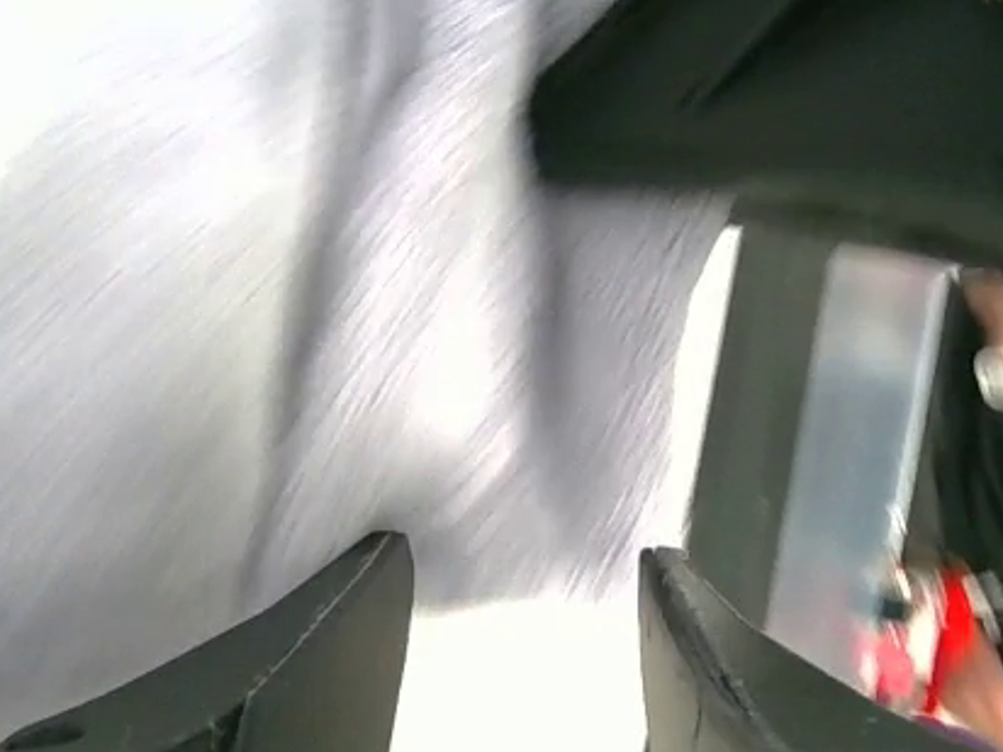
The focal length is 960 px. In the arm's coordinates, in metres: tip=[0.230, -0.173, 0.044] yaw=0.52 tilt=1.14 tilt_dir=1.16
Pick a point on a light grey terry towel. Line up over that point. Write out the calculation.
Light grey terry towel: pixel (183, 283)
Going straight down, the gripper lands at: (371, 526)
Error right in the picture ≈ -0.031 m
Error up in the picture ≈ 0.045 m
Picture right, in the arm's axes = (cos(yaw), sin(yaw)) = (cos(0.52), sin(0.52)) = (0.868, 0.497)
Picture up, in the arm's axes = (-sin(yaw), cos(yaw)) = (-0.497, 0.868)
Move = error right × picture right + error up × picture up = -0.031 × (0.868, 0.497) + 0.045 × (-0.497, 0.868) = (-0.049, 0.024) m
New position = tip + move = (0.230, -0.173) + (-0.049, 0.024) = (0.181, -0.149) m
Distance to move = √((-0.049)² + 0.024²) = 0.055 m
Already lined up (within 0.02 m)? 0.055 ≥ 0.02, so no
